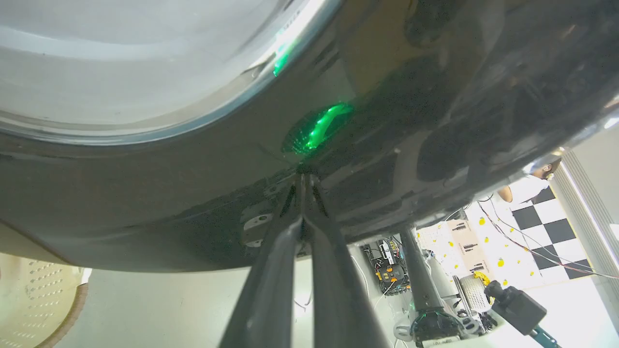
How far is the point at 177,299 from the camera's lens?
19.85 inches

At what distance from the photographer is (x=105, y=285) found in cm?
40.6

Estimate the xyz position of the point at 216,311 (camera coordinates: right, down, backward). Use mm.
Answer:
(-222, 353, -573)

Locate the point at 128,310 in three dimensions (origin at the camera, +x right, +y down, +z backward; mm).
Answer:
(-330, 262, -422)

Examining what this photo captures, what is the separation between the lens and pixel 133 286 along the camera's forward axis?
1.456 feet

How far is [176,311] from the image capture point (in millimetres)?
494

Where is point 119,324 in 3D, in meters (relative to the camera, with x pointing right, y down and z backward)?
(-0.333, 0.277, -0.402)

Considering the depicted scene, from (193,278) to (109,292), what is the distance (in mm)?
174

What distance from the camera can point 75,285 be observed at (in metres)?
0.267

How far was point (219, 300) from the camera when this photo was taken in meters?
0.588

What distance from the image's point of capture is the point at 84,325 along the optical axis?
1.185ft

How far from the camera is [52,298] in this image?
26.5cm

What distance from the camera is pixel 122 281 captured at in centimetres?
43.2
